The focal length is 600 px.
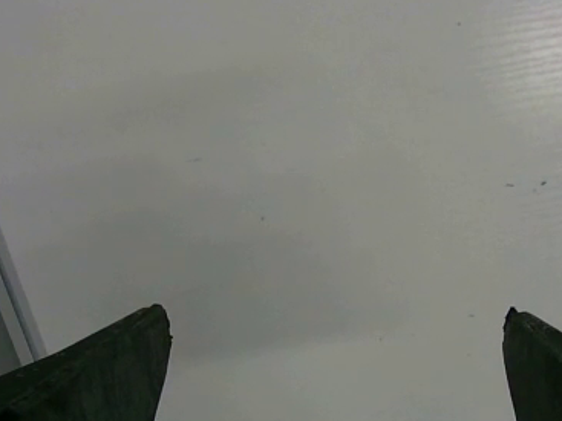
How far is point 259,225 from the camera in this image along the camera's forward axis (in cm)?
33.7

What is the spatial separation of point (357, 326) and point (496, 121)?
0.446ft

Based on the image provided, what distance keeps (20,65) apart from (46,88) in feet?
0.058

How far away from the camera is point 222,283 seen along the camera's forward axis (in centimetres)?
34.9

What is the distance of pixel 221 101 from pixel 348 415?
194 millimetres

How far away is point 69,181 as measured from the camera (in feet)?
1.165

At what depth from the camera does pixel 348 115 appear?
12.36 inches

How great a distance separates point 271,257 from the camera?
1.113 feet

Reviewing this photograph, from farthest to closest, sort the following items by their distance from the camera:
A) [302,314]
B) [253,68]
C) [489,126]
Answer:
1. [302,314]
2. [253,68]
3. [489,126]

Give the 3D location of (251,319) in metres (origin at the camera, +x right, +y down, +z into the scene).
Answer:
(-0.016, 0.063, 0.350)

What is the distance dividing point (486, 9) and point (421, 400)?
0.709ft

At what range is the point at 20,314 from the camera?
0.389 metres

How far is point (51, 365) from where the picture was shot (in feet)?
0.353

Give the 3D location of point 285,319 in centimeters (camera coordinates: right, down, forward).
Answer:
(0.3, 6.3, 34.5)

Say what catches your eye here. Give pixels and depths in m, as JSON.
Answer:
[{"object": "table", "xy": [328, 110], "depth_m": 0.316}]

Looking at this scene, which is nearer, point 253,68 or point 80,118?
point 253,68

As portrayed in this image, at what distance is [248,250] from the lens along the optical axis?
341 millimetres

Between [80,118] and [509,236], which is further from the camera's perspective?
[80,118]
